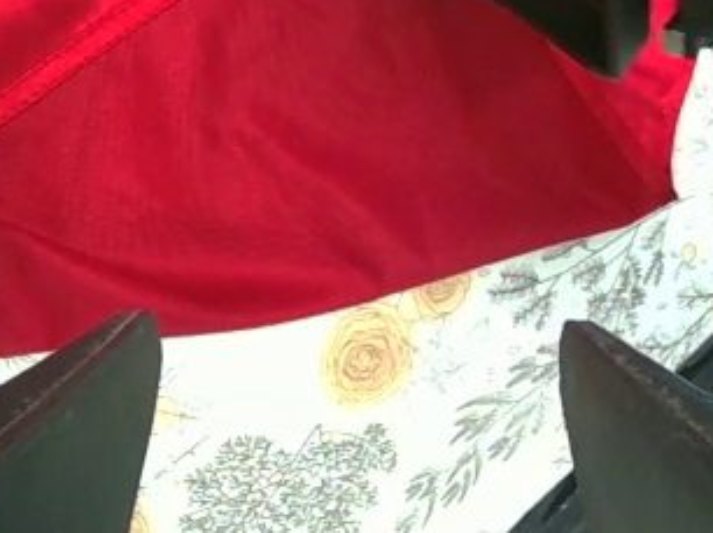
Please report the distance between the lens and the spot at pixel (418,364). In centimeters, please. Just the number. Answer: 34.5
Does the spot at pixel (427,68) or the spot at pixel (588,347) sit farther from the camera? Answer: spot at pixel (427,68)
What is the direct line distance between the spot at pixel (553,70) and the spot at pixel (329,322), in centimeters? Just the number. Answer: 13.2
Along the viewing direction, how far away is the spot at pixel (553,70), in centimeters? Just the number. Answer: 35.2
Depth to the spot at pixel (329,322), please. In centimeters, please. Just the number. Answer: 32.2
